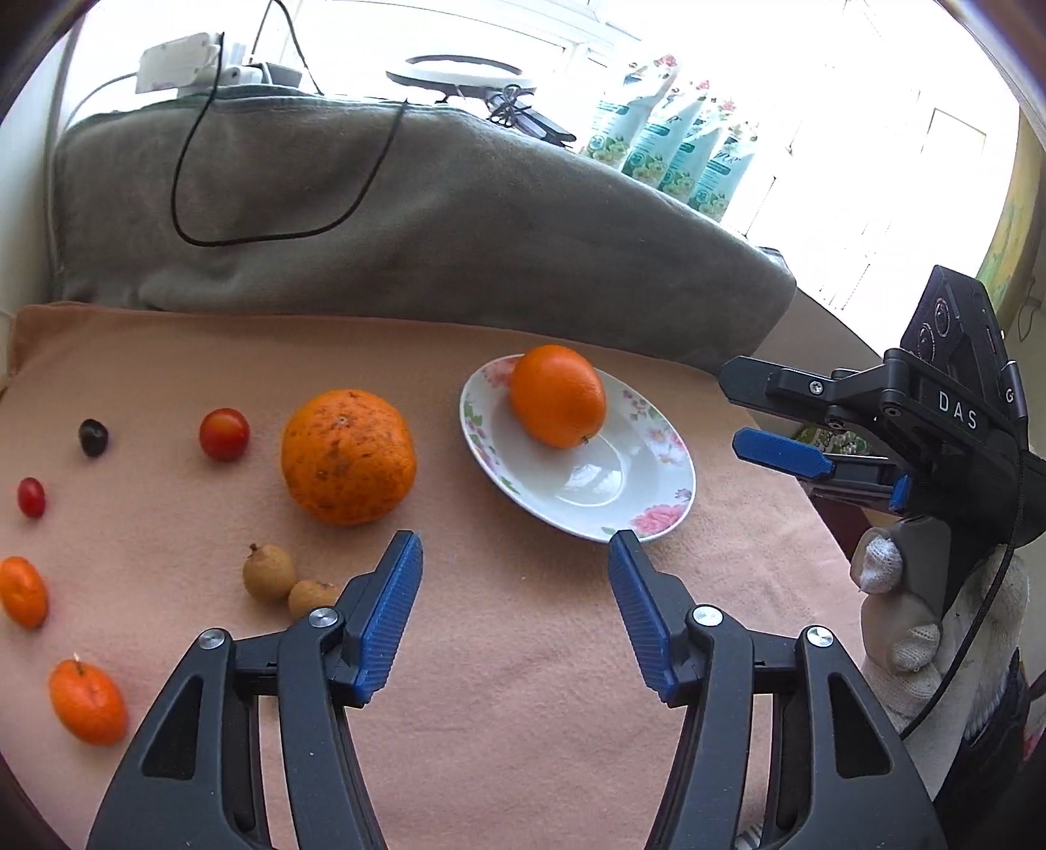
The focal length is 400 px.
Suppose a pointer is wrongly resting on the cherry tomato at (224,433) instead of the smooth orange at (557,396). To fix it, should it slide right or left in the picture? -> right
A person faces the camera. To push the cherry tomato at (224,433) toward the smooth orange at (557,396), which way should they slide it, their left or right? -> left
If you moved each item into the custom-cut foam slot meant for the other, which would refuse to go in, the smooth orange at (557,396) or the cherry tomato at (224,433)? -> the smooth orange
